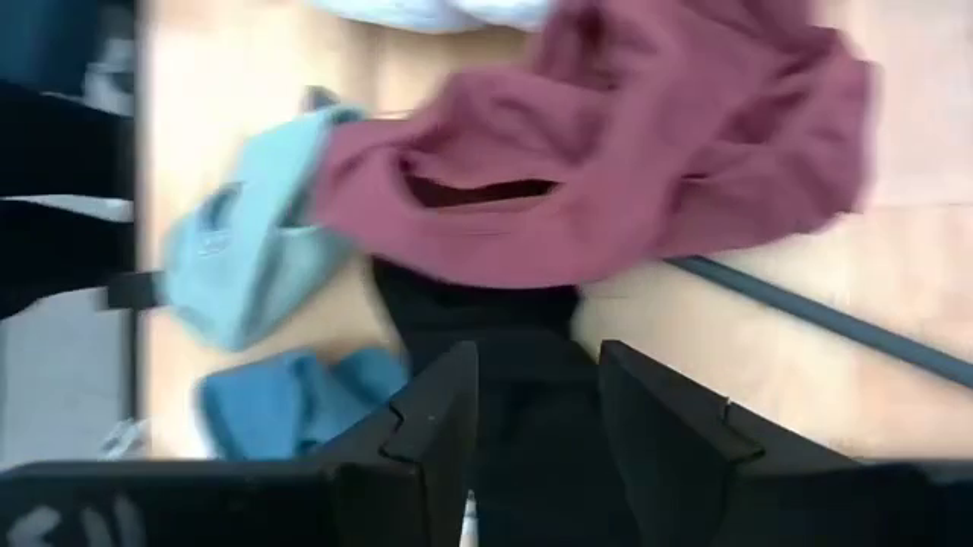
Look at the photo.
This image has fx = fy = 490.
fingers to the thin dark bar near (823, 310) forward along the gripper's pointing direction - 10 centimetres
the black cloth near (523, 342) distance from fingertips - 10 centimetres
L/R of the thin dark bar near (823, 310) w.r.t. gripper - right
